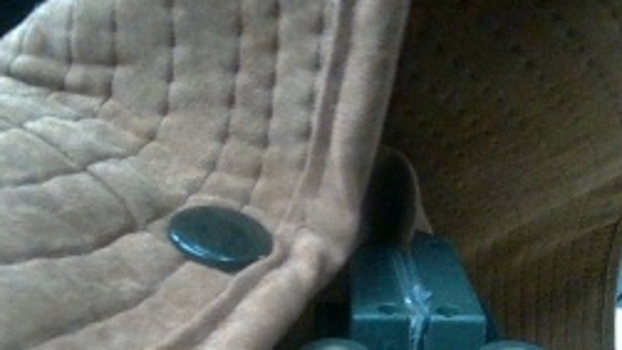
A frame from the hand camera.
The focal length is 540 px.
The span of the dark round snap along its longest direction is 15 mm.
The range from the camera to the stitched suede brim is 70 mm.
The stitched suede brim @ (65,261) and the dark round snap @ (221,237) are 22 mm apart.
